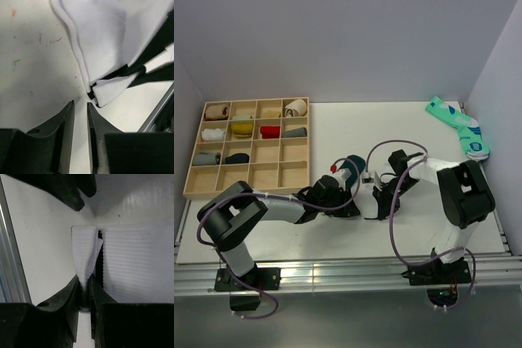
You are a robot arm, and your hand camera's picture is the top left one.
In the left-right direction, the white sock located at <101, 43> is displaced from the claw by 2.3 cm to the right.
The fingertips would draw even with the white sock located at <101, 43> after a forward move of 7.0 cm.
